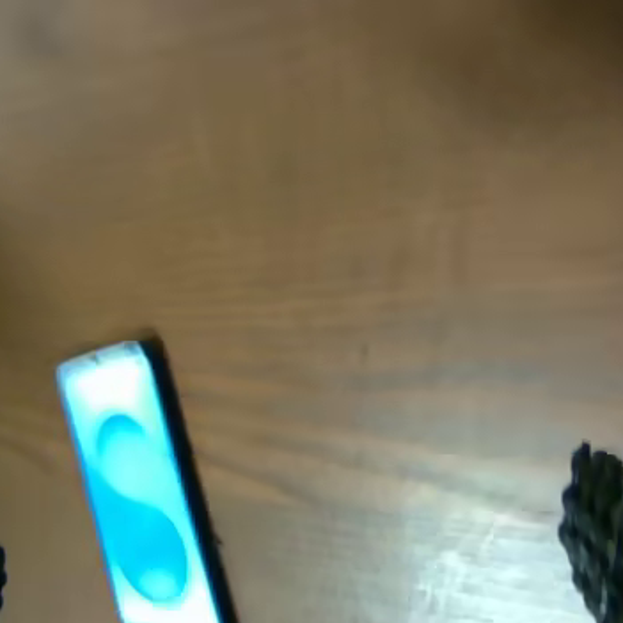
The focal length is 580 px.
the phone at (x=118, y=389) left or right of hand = left
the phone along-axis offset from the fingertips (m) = 0.178
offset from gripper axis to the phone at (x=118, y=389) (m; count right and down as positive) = (-0.073, 0.084)
